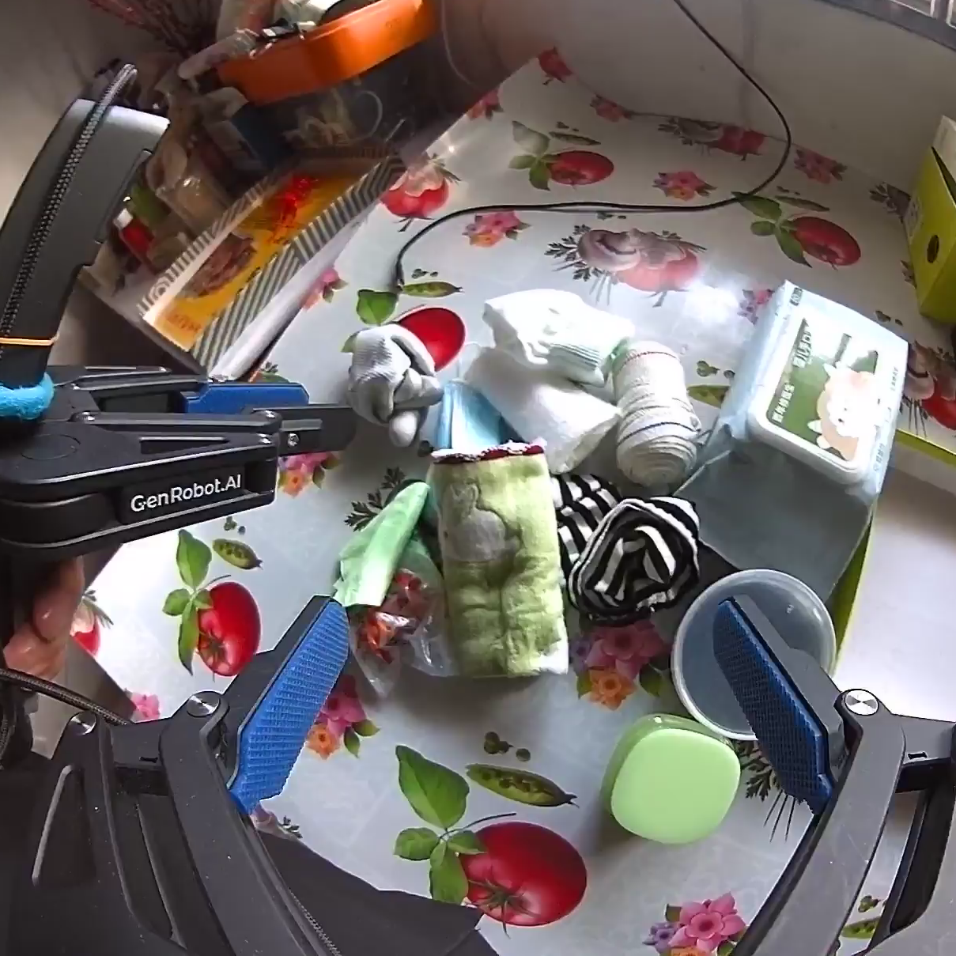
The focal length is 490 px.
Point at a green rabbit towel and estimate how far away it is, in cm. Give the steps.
Location: (499, 543)
Edges: (486, 450), (512, 675)
Span in pixels = √((512 - 486)² + (675 - 450)²) = 226 px
Actual span ≈ 10.2 cm
Depth = focal length × actual span / span in pixels = 490 × 10.2 / 226 = 22.1 cm
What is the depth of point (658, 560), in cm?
21.1
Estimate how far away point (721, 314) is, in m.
0.312
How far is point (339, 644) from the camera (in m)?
0.108
